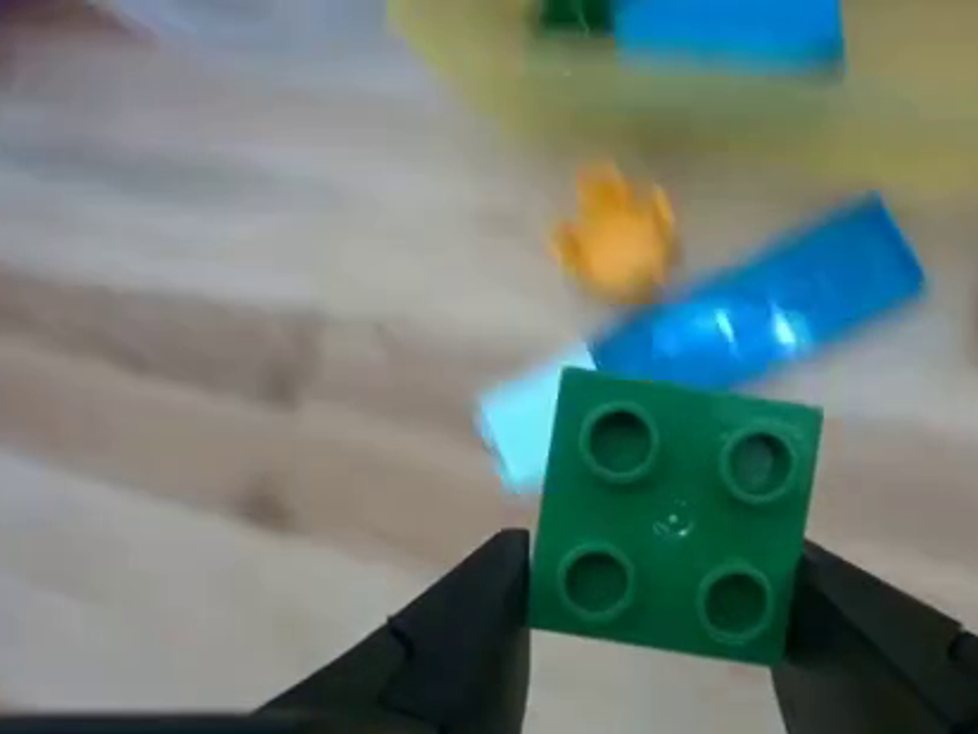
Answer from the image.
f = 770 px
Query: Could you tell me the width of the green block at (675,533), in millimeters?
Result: Around 30 millimeters
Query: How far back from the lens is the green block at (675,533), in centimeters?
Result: Around 8.7 centimeters
